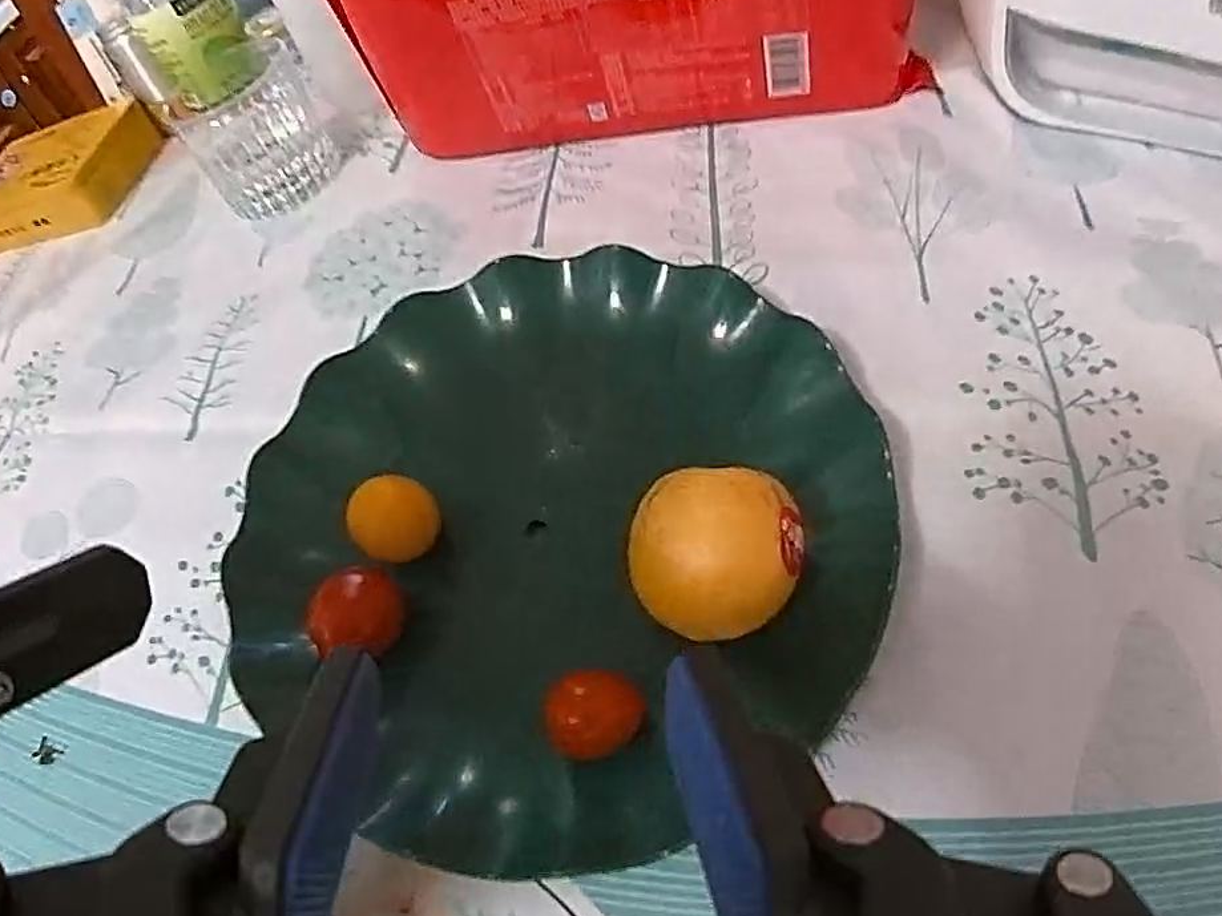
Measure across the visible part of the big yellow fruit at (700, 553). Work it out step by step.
Actual size ≈ 5.2 cm
Opposite edges: (628, 553), (803, 553)
Apparent size = 803 − 628 = 175 px
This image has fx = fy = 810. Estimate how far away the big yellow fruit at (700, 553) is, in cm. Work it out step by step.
Depth = focal length × actual size / apparent size = 810 × 5.2 / 175 = 24.1 cm
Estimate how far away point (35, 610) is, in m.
0.11
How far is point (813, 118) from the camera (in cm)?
38.2
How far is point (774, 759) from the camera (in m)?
0.09
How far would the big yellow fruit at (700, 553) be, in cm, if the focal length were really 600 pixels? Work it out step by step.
Depth = focal length × actual size / apparent size = 600 × 5.2 / 175 = 17.8 cm
